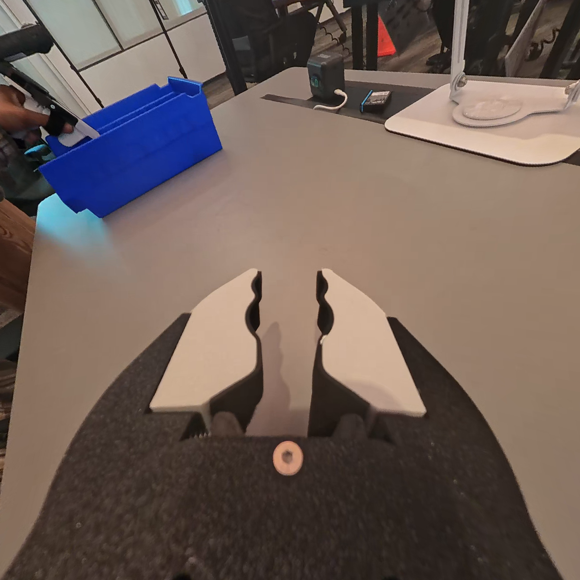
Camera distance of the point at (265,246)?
28.5 cm.
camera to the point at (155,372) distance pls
7.0 cm.
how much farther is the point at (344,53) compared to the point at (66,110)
284.0 cm.
